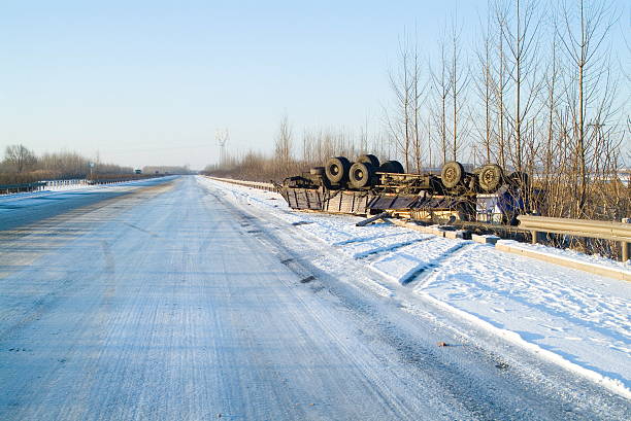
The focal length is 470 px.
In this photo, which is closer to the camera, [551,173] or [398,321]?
[398,321]

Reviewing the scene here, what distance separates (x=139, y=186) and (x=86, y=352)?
65.4 m

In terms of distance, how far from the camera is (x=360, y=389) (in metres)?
3.71

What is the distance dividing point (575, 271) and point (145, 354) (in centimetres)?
669

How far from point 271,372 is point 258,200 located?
25.6 meters

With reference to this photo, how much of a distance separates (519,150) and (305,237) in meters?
6.18

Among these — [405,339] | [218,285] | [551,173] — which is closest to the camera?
[405,339]

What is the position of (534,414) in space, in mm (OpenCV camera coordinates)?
(1536, 1431, 3322)

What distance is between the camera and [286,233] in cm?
1377

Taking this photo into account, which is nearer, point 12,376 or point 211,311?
point 12,376

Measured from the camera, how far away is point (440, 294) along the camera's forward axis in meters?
6.50

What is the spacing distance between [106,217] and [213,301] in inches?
541

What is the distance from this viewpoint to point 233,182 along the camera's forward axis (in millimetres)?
71438

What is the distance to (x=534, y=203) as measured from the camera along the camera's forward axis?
12.2 m

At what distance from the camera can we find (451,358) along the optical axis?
14.3ft

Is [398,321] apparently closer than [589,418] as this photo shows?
No

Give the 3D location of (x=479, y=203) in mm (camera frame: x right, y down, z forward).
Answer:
(4877, -214, 14055)

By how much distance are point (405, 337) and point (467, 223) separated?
8.00 metres

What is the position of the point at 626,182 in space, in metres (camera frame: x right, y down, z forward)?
(7.72, -0.69, 11.77)

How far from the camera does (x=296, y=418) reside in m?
3.26

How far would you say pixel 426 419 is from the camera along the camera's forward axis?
128 inches

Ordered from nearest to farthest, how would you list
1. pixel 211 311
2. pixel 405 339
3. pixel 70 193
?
pixel 405 339 → pixel 211 311 → pixel 70 193

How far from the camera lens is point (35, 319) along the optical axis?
5.45m
